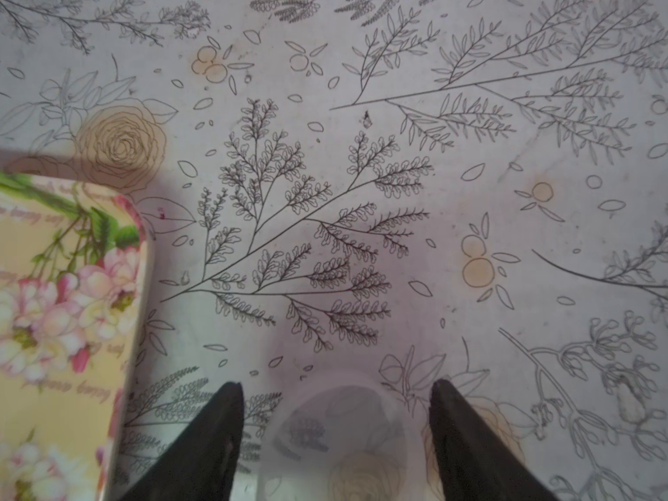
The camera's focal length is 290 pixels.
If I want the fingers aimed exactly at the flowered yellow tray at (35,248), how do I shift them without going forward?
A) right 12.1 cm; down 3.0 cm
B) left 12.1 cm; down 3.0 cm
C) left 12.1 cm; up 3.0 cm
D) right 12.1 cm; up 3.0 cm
C
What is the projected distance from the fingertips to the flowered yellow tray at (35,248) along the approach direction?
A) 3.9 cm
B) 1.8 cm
A
